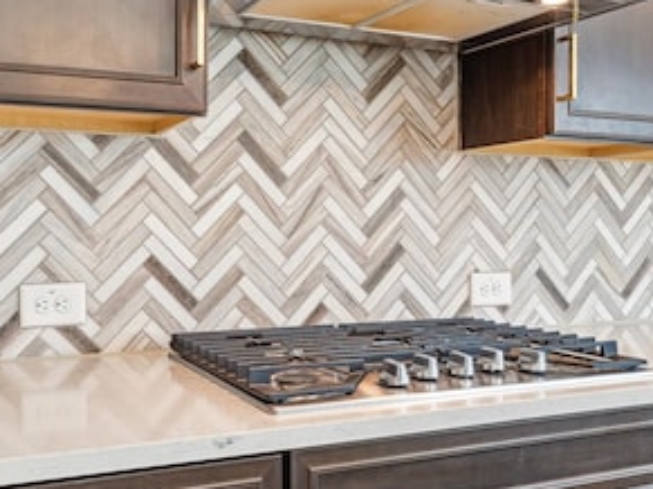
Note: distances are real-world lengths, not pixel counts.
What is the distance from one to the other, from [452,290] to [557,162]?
0.51m

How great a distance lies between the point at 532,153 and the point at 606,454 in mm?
991

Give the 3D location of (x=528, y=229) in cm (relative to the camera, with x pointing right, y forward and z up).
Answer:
(55, 229, 4)

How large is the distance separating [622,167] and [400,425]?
4.99ft

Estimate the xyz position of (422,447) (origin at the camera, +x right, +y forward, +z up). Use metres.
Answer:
(0.15, 1.28, -0.32)

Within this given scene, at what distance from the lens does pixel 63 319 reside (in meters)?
1.64

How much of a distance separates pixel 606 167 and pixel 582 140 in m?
0.51

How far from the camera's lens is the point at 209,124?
180cm

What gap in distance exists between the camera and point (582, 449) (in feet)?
4.80

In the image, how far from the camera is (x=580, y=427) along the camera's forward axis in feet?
4.75

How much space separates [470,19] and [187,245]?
2.70ft

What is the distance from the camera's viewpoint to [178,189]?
1769 mm

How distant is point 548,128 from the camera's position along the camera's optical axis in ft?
6.14

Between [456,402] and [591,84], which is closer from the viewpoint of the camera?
[456,402]

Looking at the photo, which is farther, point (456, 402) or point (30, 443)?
point (456, 402)

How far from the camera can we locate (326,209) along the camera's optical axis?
1.97 metres

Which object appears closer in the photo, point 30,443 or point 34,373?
point 30,443

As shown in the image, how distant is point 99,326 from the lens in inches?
66.5

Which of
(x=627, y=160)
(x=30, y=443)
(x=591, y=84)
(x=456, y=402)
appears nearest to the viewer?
(x=30, y=443)

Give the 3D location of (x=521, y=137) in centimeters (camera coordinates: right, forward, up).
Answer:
(46, 196, 26)

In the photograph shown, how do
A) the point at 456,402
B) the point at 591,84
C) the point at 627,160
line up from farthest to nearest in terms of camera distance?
the point at 627,160 → the point at 591,84 → the point at 456,402

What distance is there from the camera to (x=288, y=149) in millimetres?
1911

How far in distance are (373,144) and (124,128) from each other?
0.67 metres
